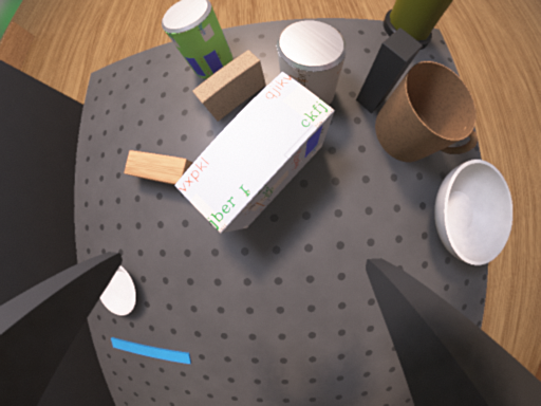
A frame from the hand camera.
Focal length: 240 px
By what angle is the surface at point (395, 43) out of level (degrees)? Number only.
1
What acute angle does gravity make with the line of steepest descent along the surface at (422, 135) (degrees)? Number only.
0
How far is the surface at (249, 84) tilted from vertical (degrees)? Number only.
0
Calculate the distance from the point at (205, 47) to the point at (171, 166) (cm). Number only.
16.1
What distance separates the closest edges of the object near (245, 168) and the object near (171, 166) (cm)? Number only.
3.4
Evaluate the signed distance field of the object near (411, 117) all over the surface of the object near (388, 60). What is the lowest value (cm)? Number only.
0.5
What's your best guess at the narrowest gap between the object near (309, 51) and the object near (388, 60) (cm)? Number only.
3.2
